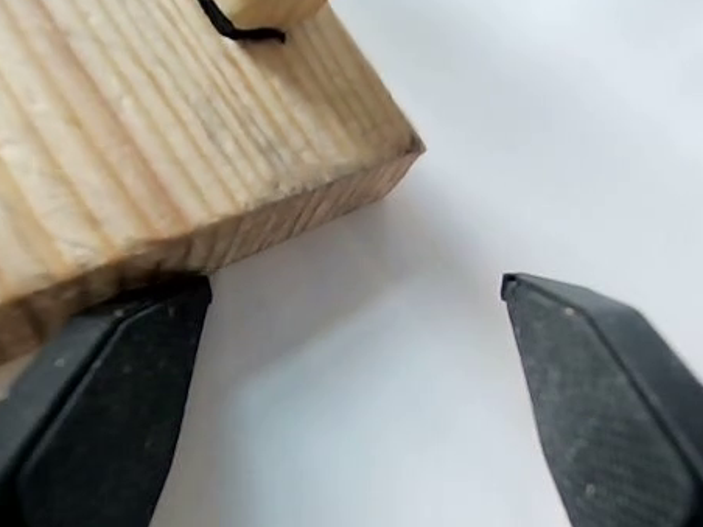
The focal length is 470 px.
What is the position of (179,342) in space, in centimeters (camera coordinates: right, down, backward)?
(-3.1, 1.4, -8.7)

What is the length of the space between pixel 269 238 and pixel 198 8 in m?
0.05

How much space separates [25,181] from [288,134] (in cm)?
4.6

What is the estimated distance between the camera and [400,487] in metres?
0.10

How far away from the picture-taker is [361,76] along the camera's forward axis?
11.6 centimetres

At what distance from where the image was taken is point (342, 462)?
0.09 metres

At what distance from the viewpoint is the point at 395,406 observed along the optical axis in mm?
103

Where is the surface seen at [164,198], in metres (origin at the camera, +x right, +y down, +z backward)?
(-0.032, -0.011, -0.082)

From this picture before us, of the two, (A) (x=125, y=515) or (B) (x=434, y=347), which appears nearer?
(A) (x=125, y=515)

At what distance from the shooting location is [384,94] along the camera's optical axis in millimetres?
116

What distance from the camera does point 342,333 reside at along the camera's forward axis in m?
0.10

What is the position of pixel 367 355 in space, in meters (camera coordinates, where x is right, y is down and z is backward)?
(0.004, 0.020, -0.105)

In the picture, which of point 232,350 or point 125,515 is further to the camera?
point 232,350

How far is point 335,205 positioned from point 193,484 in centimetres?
6.3

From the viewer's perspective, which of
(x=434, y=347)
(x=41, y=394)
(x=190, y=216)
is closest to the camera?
(x=41, y=394)

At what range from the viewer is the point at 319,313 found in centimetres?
10.6

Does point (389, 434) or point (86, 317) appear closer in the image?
point (86, 317)

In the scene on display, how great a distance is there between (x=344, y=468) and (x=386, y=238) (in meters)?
0.06

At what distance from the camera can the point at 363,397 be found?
3.97 inches

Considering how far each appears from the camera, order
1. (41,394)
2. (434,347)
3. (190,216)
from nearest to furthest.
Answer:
(41,394) → (190,216) → (434,347)

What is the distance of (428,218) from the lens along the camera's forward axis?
0.423 ft

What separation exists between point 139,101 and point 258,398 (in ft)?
0.20

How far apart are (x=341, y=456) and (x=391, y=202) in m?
0.07
